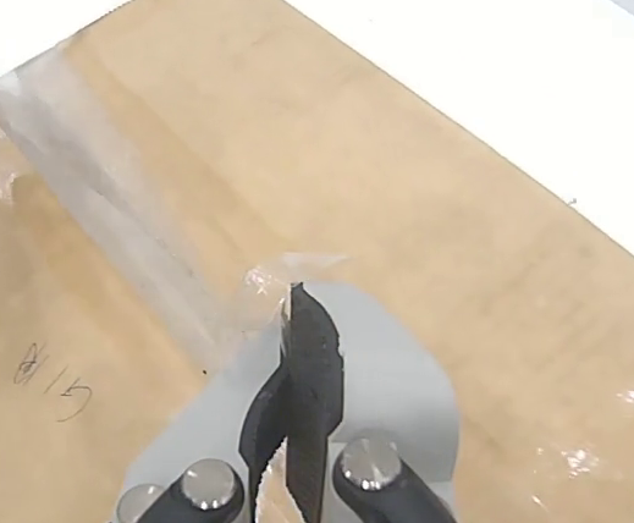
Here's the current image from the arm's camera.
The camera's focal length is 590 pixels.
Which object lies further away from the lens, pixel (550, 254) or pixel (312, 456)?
pixel (550, 254)
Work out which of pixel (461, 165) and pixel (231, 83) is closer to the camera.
pixel (461, 165)
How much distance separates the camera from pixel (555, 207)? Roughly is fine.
about 0.21 m
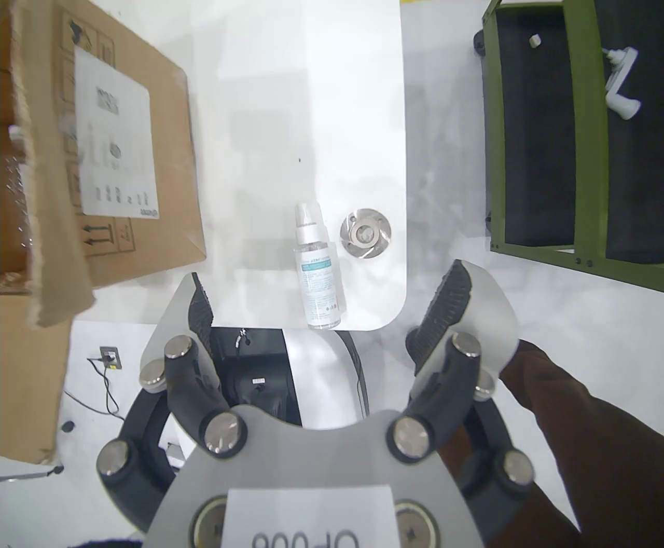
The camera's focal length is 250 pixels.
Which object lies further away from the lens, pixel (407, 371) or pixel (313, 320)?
pixel (407, 371)
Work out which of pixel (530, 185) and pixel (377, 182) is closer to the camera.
pixel (377, 182)
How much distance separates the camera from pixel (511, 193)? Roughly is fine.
about 0.65 m
